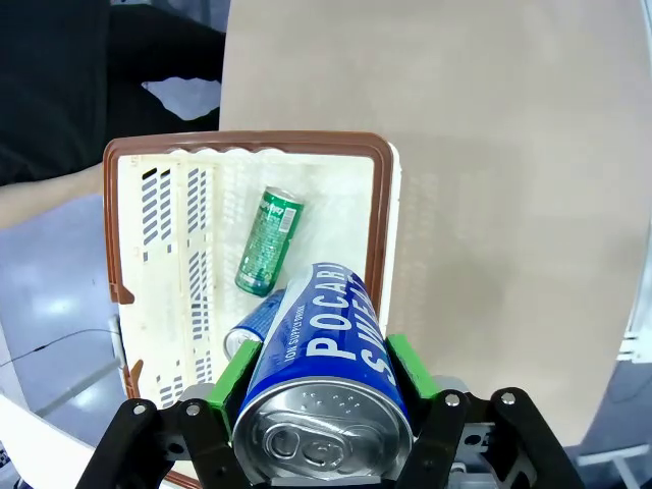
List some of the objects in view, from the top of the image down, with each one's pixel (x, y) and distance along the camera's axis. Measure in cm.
white plastic basket: [180, 210]; 40.8 cm
green soda can: [273, 228]; 42.6 cm

